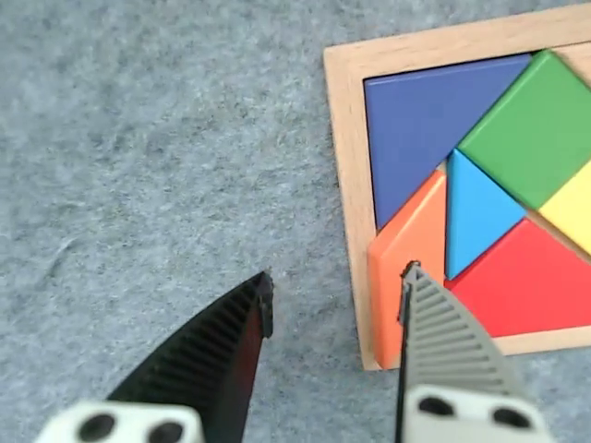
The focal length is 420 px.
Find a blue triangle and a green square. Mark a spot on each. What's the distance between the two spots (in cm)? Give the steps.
Blue triangle: pixel (421, 111), depth ~ 12.4 cm
Green square: pixel (530, 142), depth ~ 12.7 cm
Offset across the image ~ 3.5 cm
Depth offset = 12.7 - 12.4 = 0.3 cm
Distance = sqrt(offset across the image**2 + depth offset**2) = sqrt(3.5**2 + 0.3**2) = 3.5 cm
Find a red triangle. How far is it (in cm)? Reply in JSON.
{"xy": [528, 285], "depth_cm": 14.7}
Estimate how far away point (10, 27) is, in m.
0.123
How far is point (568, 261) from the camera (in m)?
0.143
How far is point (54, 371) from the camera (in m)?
0.180
